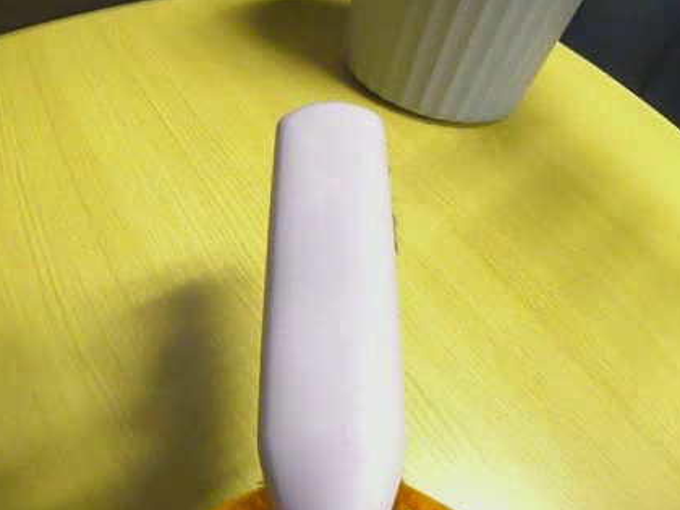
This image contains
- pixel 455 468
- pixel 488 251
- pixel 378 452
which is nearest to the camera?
pixel 378 452

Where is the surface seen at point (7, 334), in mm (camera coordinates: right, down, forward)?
(-170, 46, 223)

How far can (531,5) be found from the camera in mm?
301

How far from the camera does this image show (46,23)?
0.406m

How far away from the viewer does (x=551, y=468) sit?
234 mm

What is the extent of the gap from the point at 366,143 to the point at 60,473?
202 millimetres

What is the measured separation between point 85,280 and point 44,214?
0.063m

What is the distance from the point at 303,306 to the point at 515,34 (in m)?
0.310

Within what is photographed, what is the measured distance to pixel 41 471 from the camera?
0.609 ft

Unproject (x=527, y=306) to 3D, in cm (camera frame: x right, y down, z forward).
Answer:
(11.4, 3.6, 29.9)

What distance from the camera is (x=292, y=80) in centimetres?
40.8

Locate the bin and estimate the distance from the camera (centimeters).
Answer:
(470,8), 31.0 centimeters

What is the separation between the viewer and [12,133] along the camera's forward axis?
12.21 inches

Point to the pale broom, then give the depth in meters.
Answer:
(332, 308), 0.121 meters

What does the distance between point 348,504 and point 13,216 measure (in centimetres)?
27.5

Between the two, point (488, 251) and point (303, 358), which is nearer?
point (303, 358)

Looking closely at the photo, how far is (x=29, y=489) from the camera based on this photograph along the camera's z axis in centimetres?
17.9

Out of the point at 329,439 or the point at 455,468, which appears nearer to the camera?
the point at 329,439

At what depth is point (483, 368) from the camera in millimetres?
266
